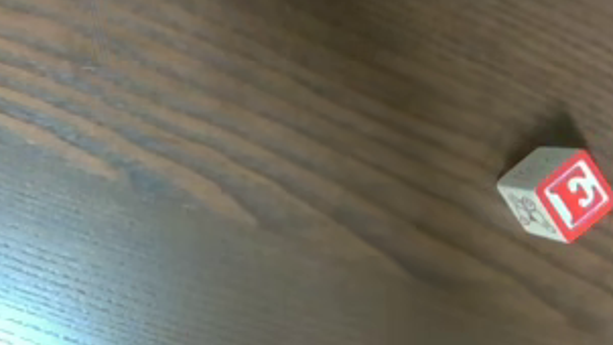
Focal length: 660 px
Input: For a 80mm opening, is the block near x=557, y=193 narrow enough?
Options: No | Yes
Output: Yes
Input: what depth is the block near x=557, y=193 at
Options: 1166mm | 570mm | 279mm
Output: 279mm
